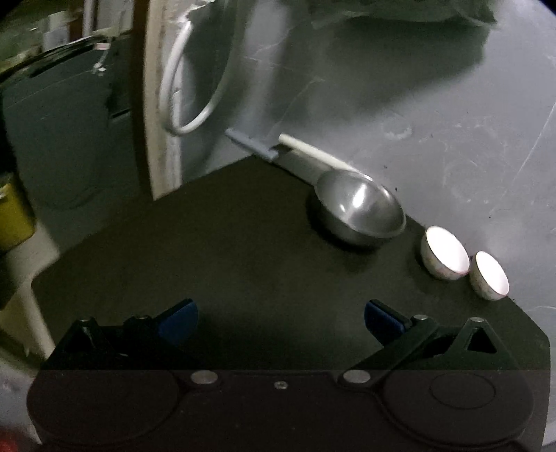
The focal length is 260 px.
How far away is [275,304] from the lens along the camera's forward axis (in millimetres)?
260

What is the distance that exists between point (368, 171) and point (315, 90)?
6.61 inches

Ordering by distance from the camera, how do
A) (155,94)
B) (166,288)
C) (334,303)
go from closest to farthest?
(166,288)
(334,303)
(155,94)

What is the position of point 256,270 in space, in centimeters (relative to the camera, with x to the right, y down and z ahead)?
(-2.9, 3.9, 28.3)

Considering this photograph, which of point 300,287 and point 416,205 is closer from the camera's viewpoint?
point 300,287

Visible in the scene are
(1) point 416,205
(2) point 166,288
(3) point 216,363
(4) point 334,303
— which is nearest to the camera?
(3) point 216,363

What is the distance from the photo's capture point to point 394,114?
1.126 ft

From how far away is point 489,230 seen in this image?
1.076ft

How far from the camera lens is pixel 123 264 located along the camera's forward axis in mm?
245

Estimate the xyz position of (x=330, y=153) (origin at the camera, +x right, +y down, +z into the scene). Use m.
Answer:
(0.085, -0.146, 0.449)

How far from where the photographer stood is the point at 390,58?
295 millimetres

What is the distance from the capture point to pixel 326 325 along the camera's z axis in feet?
0.834

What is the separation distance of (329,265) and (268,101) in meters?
0.346

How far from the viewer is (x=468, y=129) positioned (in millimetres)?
280

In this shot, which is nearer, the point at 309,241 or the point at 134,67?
the point at 309,241

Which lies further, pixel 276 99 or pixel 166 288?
pixel 276 99

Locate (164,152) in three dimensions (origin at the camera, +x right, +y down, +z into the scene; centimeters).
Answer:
(-29.1, -20.2, 56.7)

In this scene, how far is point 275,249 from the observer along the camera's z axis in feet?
1.018

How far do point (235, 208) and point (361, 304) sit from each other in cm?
19.9

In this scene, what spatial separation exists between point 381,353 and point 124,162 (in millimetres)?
985

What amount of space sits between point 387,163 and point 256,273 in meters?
0.280

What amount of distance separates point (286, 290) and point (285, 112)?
344 millimetres

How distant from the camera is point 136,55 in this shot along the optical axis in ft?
1.299
